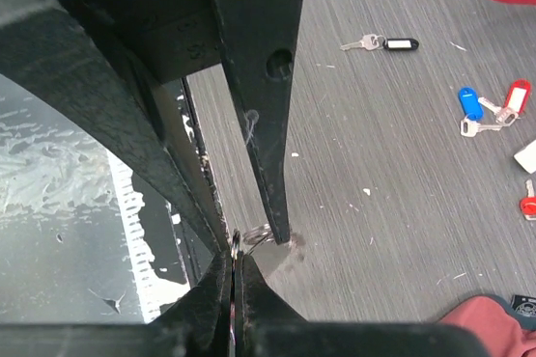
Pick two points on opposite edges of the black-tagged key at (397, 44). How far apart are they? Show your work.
Physical span ~ 4.7 cm
Edge pixels: (383, 44), (418, 44)
Span in the image = 418 - 383 = 35 px
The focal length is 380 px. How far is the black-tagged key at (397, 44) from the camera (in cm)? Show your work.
Distance = focal length * physical span / span in the image = 380 * 4.7 / 35 = 51.0 cm
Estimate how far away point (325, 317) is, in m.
0.476
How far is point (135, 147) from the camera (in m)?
0.112
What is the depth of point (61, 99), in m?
0.091
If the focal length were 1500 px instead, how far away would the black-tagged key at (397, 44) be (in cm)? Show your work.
Distance = focal length * physical span / span in the image = 1500 * 4.7 / 35 = 201.4 cm
